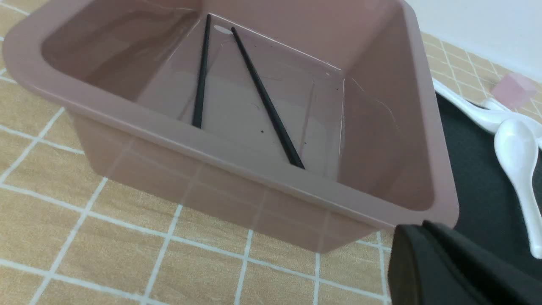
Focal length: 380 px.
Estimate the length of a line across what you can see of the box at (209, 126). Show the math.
Real span ≈ 21.7 cm
Opposite edges: (75, 126), (441, 126)
Span in pixels = 441 - 75 = 366 px
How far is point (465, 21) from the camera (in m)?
0.619
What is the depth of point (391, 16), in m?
0.392
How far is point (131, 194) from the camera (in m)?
0.242
